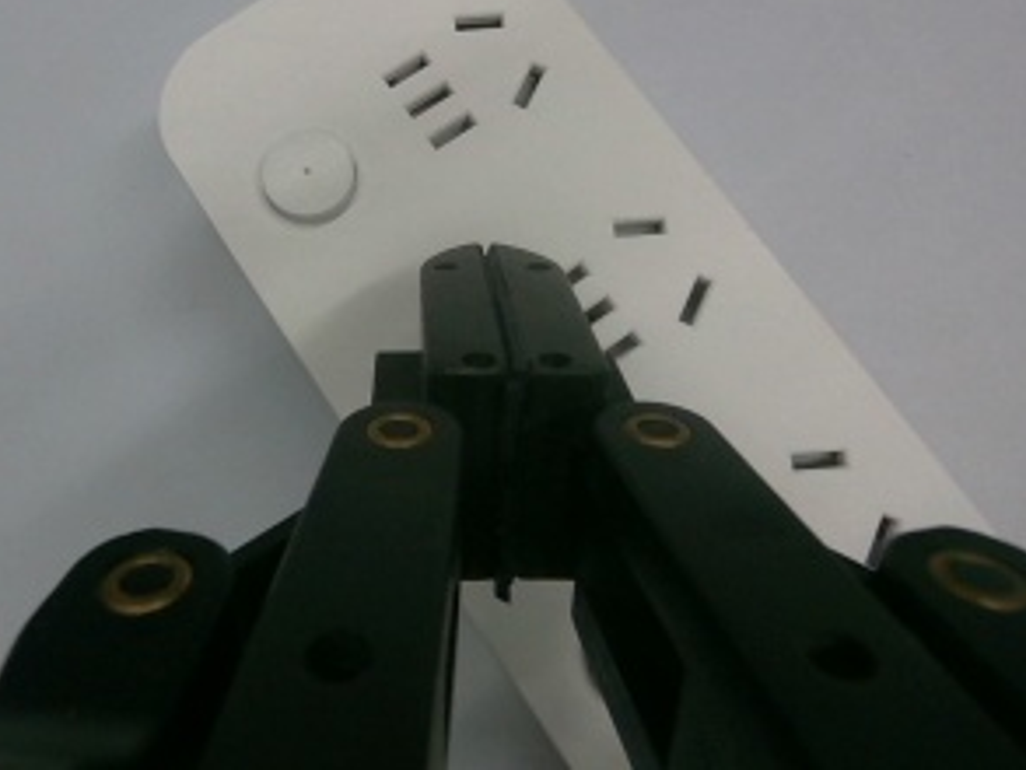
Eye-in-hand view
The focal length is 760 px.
- the round white switch button @ (309, 176) measured width (cm): 1.4
- camera depth of the round white switch button @ (309, 176) (cm): 11.5
